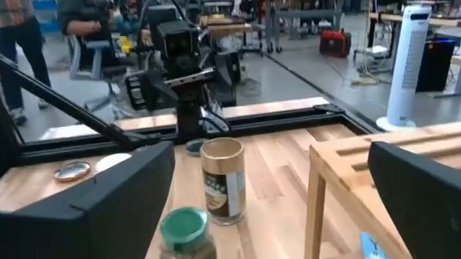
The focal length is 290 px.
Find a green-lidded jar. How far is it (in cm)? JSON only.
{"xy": [188, 249], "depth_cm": 25.2}
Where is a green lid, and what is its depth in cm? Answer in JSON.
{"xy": [185, 223], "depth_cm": 26.4}
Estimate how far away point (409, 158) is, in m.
0.09
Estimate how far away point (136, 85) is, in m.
0.41
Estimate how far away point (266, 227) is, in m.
0.40
